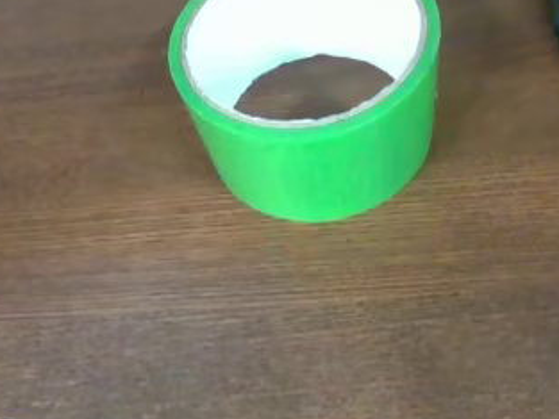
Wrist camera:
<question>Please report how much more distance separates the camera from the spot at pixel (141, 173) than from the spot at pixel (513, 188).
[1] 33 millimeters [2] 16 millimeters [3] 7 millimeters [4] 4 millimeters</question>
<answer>[1]</answer>
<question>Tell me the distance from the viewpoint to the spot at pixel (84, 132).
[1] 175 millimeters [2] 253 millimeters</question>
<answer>[2]</answer>
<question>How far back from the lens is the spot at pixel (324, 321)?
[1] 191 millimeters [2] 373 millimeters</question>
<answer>[1]</answer>
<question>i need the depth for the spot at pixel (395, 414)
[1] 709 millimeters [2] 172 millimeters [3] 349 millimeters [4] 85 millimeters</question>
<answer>[2]</answer>
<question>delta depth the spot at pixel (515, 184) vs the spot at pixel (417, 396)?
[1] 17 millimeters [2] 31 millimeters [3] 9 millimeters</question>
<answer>[2]</answer>
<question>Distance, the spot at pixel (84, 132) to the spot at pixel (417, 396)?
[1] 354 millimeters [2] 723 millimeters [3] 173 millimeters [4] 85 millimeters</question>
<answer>[3]</answer>
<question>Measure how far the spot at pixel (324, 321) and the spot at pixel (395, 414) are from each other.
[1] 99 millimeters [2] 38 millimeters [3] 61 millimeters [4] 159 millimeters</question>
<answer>[2]</answer>
